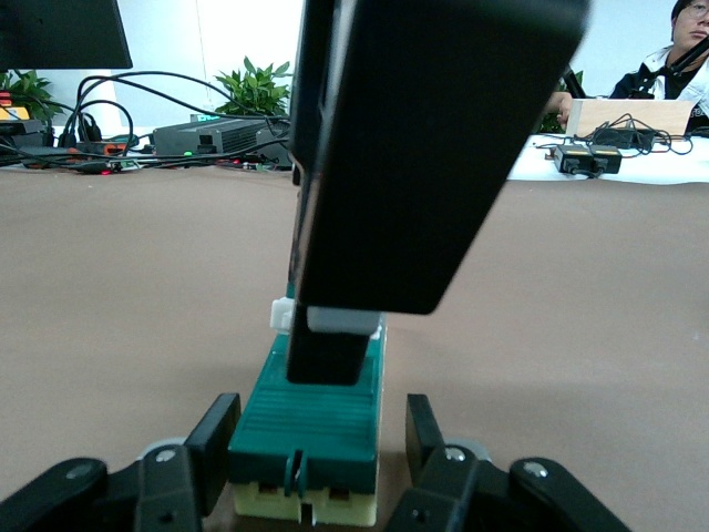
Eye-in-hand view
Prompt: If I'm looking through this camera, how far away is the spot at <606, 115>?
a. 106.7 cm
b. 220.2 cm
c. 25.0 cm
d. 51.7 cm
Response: a.

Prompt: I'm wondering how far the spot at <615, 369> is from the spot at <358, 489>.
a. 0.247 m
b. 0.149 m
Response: b.

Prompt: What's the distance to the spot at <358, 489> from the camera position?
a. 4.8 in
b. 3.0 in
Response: a.

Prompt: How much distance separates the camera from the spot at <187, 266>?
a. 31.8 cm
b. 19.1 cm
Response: a.

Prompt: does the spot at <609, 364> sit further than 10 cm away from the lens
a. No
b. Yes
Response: b.

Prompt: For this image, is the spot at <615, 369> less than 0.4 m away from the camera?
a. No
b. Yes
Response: b.

